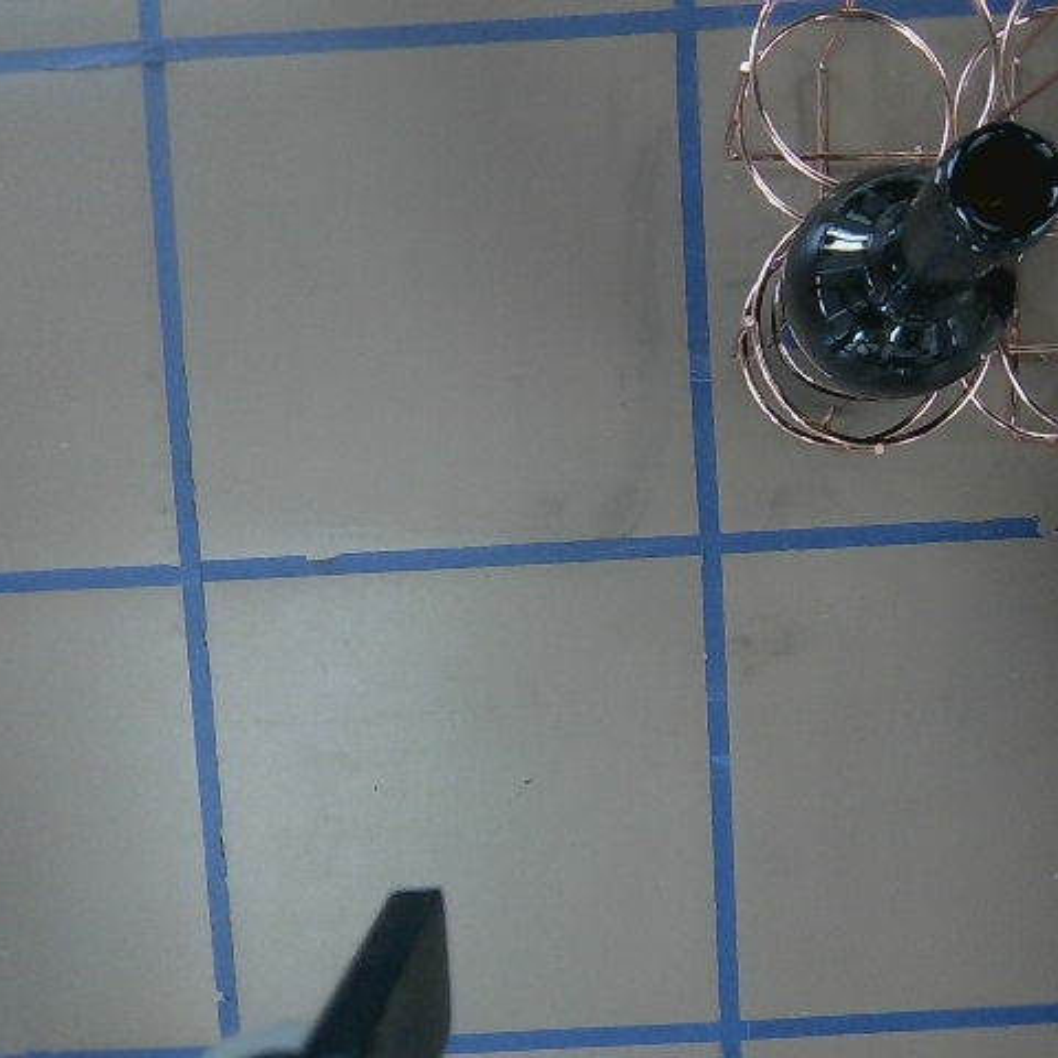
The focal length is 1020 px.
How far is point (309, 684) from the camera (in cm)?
48.3
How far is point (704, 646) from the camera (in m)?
0.481
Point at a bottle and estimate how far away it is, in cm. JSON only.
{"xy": [898, 270], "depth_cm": 27.4}
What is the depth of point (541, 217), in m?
0.466
